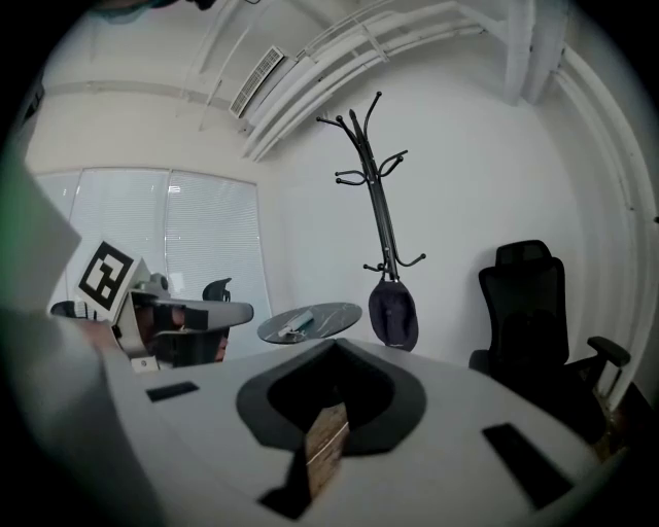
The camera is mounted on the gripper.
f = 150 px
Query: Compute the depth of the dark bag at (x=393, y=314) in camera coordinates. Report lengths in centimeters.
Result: 42
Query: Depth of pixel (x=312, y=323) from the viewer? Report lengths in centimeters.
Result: 102
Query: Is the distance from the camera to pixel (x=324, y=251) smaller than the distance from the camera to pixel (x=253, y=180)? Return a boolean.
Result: true
